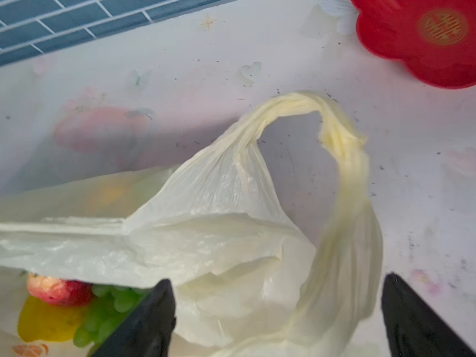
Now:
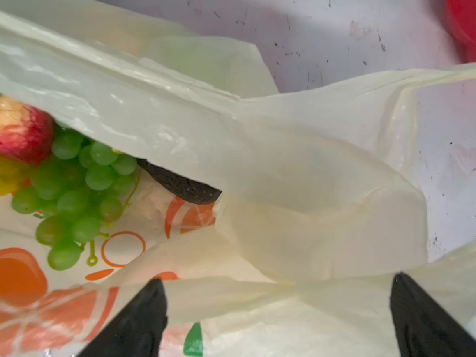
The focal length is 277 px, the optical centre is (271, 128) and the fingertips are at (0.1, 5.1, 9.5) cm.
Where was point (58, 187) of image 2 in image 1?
[99, 319]
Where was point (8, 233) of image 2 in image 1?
out of view
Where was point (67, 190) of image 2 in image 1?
[105, 319]
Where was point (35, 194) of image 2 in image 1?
[85, 328]
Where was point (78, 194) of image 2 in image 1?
[112, 319]
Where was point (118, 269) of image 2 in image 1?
out of view
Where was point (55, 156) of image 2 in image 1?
[96, 295]
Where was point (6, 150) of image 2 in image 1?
[59, 302]
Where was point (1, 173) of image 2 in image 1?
[67, 319]
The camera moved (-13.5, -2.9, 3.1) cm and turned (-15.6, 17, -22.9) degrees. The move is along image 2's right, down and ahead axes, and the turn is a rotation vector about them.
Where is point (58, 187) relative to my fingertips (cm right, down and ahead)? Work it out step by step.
In image 1: (99, 319)
Lens distortion: small
Corrected for the turn = (99, 319) rotated by (15.6, -17, 22.9) degrees = (-74, 156)
Parallax in x = -74 − 58 = -132 px
Pixels from centre = -74 − 271 = -345 px
Depth = (focal length × move right − pixels from centre × move ahead) / parallax = (277 × (-13.5) − (-345) × 3.1) / (-132) = (-3739.5 − (-1069.5)) / (-132) = -2670 / (-132) = 20.2 cm
Right of the camera ≈ -15.6 cm
Down from the camera ≈ 4.0 cm
From the fingertips = (right, down, depth) − fingertips = (-15.6, 4.0, 20.2) − (0.1, 5.1, 9.5) = (-15.7, -1.1, 10.7) cm
Between the fingers? no
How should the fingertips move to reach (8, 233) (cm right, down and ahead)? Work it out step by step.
In image 1: out of view, so can't triangulate
Estimated depth ≈ 21.9 cm
Right of the camera ≈ -20.9 cm
Down from the camera ≈ 7.8 cm
From the fingertips = (right, down, depth) − fingertips = (-20.9, 7.8, 21.9) − (0.1, 5.1, 9.5) = (-21.0, 2.7, 12.4) cm
Between the fingers? no
